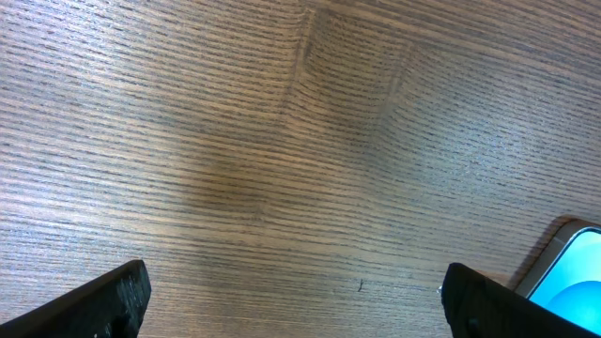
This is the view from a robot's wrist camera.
[request] For the gripper to line up with the phone at pixel (560, 284), what vertical move in the gripper's frame is needed, in cm? Positive means up.
[reply] -4.9
[request] how far forward must the claw go to be level with the phone at pixel (560, 284)
[cm]
[reply] 4.3
[request] Is the phone at pixel (560, 284) sitting left or right of the fingertips?
[reply] right
